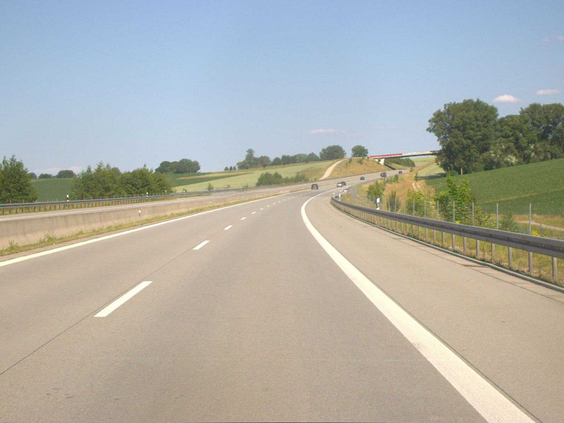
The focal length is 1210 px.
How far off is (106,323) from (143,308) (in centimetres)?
182

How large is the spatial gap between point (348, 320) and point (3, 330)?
4107mm

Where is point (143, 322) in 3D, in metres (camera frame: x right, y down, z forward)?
(-1.62, 1.29, 14.13)

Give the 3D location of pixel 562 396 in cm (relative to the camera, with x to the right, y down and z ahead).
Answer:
(214, 141, 924)

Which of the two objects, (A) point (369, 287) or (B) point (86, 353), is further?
(A) point (369, 287)

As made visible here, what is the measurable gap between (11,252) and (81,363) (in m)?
18.4

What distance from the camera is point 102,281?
20.4m

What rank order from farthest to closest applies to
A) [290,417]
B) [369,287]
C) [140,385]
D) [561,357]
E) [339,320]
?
[369,287], [339,320], [561,357], [140,385], [290,417]

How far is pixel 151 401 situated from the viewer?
8995mm

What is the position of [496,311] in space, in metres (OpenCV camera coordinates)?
(2.79, 1.30, 15.77)

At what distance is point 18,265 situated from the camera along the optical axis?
24439 mm

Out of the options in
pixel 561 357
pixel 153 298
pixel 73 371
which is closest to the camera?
pixel 73 371

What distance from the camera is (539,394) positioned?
9269 mm

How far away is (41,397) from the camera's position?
8.98m

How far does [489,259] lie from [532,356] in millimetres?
16531

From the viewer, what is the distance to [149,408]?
336 inches

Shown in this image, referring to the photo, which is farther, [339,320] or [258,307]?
[258,307]

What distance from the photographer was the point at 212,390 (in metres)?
9.40

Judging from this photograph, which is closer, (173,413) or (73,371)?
(173,413)

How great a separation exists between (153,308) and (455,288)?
18.8 feet

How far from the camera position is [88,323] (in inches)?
552

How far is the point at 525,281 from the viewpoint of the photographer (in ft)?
70.9

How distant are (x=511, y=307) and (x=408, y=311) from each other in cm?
161
